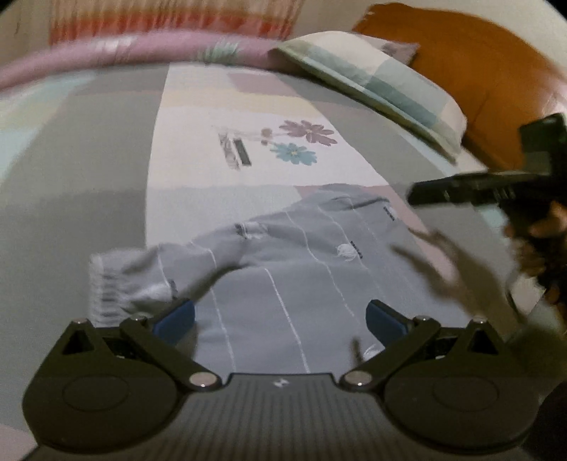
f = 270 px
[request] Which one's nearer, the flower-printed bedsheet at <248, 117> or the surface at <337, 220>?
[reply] The surface at <337, 220>
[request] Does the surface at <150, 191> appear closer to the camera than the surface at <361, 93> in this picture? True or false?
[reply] True
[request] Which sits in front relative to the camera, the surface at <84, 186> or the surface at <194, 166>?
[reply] The surface at <84, 186>
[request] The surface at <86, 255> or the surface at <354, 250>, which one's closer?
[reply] The surface at <86, 255>
